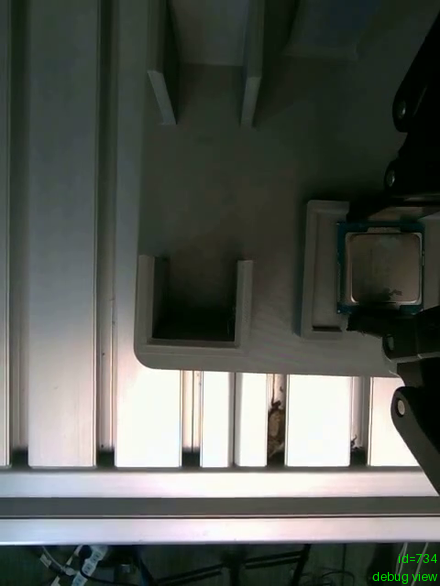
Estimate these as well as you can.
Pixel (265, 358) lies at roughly 161 millimeters from the camera.
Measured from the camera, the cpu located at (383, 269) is 146 millimeters away.
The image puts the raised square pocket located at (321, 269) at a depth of 152 millimeters.
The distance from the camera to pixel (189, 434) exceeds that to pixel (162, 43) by 50 millimeters.
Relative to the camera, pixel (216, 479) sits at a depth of 169 millimeters.
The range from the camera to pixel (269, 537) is 169 millimeters.
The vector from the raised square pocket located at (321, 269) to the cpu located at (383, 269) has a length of 25 millimeters.
